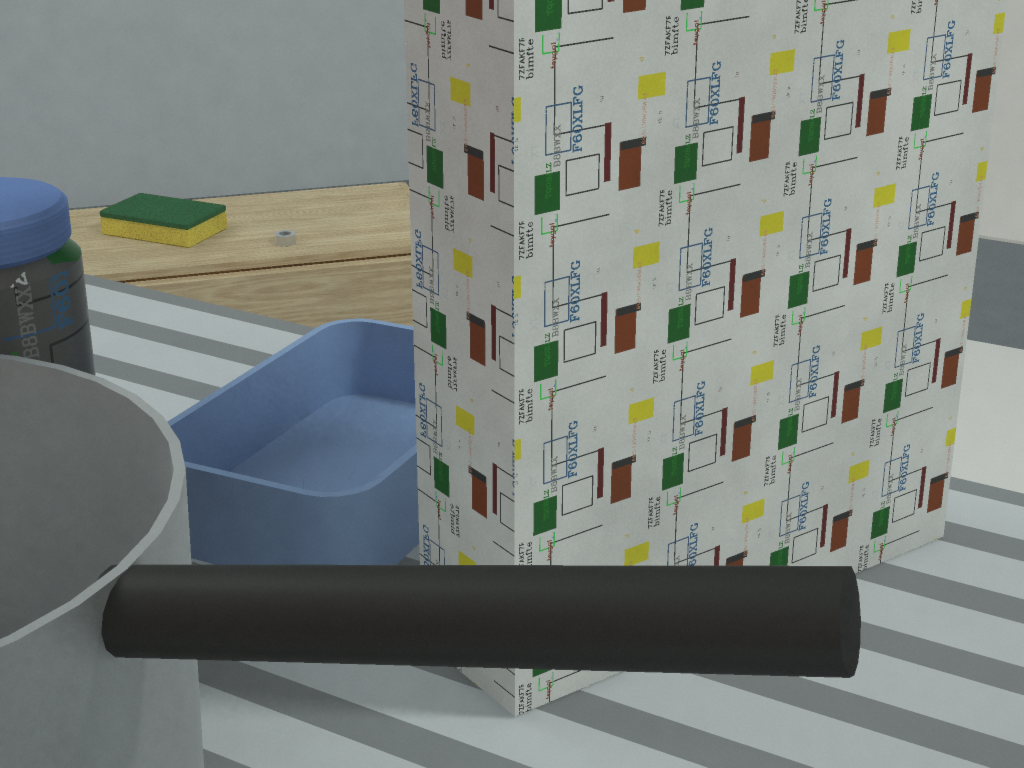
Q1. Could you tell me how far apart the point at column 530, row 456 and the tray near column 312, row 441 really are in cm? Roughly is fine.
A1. Around 23 cm.

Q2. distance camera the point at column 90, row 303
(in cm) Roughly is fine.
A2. The point at column 90, row 303 sits about 86 cm away.

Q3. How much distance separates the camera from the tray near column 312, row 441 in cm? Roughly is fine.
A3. 70 cm or so.

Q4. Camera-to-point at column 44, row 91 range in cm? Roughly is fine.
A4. Estimated at 368 cm.

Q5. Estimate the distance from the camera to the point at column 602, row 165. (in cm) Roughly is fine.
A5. It's 47 cm away.

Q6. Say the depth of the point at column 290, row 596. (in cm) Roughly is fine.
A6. Roughly 36 cm.

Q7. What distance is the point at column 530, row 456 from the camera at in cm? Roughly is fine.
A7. It's about 49 cm away.

